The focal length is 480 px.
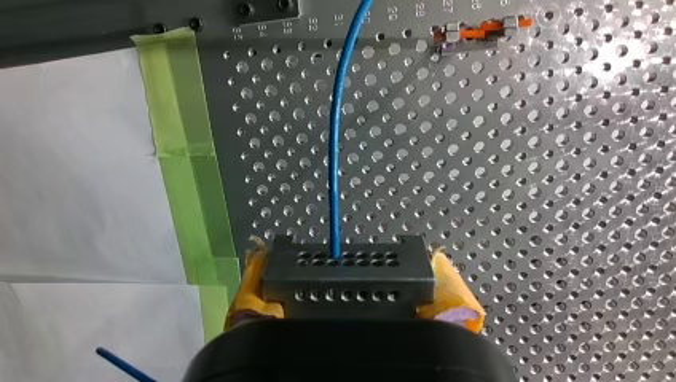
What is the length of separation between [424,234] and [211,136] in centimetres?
19.6

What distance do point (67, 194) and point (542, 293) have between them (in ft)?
1.39

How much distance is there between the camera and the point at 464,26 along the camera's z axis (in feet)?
1.16

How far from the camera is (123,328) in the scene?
18.43 inches

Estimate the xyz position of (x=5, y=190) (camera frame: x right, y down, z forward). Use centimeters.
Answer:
(-30.7, -1.3, 44.1)

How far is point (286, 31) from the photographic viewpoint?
0.37m

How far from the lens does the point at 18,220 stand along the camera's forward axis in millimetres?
450

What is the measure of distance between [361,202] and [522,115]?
14.2cm

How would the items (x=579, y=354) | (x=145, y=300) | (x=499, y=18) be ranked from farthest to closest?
(x=145, y=300) → (x=579, y=354) → (x=499, y=18)

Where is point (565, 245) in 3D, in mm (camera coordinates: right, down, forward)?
(181, 33, 389)

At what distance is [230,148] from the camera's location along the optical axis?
0.40 m

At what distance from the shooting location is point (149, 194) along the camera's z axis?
42.0cm

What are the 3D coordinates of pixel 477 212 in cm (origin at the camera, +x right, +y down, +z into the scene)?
(11.1, 0.6, 38.9)

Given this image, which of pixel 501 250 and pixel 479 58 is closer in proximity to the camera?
pixel 479 58

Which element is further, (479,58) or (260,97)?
(260,97)

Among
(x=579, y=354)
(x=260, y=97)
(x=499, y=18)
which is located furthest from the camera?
(x=579, y=354)

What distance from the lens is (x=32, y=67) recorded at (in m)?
0.40

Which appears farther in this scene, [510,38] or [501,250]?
[501,250]

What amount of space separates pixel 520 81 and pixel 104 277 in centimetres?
40.1

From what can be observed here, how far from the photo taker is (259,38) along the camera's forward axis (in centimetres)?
37.2

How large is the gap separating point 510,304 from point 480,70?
19.6 cm

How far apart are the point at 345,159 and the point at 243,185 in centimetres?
9.0

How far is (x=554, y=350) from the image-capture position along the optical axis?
416 millimetres
